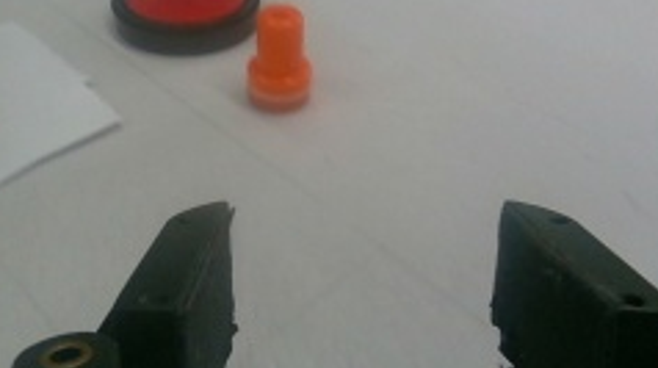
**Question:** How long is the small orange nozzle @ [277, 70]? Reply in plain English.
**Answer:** Best guess, 39 mm.

